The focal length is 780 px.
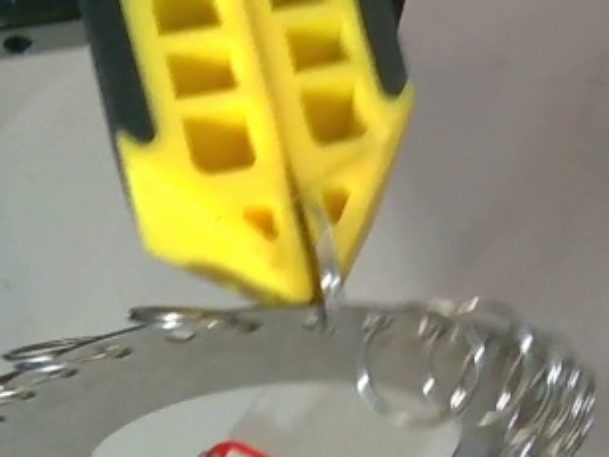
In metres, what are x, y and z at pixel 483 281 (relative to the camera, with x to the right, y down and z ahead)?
(0.095, 0.028, 0.406)

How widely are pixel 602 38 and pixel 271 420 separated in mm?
437

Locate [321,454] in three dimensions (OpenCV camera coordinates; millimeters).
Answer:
(8, 96, 331)

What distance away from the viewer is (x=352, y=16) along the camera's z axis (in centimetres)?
13.6

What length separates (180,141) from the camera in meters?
0.126

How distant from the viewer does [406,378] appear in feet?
0.471

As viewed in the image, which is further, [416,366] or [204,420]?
[204,420]

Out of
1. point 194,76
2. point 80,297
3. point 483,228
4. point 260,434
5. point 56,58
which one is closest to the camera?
point 194,76

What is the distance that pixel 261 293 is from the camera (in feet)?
0.433

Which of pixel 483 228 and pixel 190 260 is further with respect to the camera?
pixel 483 228

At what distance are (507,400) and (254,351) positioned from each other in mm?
52

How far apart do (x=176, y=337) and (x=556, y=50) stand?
0.535 meters

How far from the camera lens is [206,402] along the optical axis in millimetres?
352

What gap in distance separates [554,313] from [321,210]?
291mm

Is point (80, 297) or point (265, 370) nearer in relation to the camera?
point (265, 370)

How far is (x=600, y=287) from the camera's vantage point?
0.402 meters

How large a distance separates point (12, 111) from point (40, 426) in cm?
43.0

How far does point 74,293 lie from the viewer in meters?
0.404

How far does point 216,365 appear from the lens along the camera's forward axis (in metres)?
0.137

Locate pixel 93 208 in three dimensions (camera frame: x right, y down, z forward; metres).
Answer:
(-0.117, -0.011, 0.453)

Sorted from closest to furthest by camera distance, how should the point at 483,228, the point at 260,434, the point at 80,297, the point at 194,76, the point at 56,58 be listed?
the point at 194,76 < the point at 260,434 < the point at 80,297 < the point at 483,228 < the point at 56,58

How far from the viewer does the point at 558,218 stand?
44.4cm

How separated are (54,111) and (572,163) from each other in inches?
13.28
